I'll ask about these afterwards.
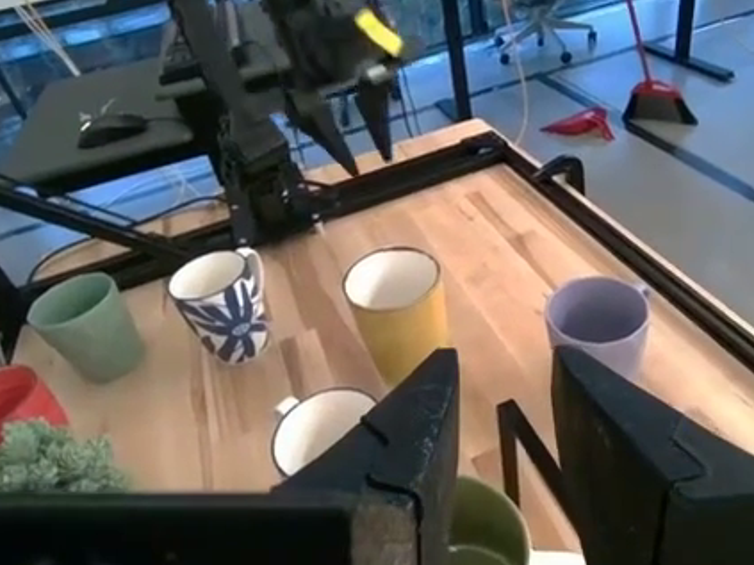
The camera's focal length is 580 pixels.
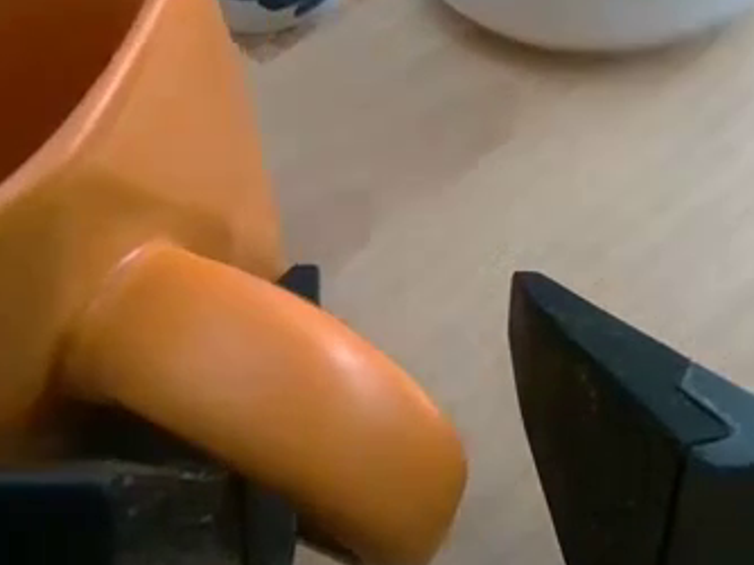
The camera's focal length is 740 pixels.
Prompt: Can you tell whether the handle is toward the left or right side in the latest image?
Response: left

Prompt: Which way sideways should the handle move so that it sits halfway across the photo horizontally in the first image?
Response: left

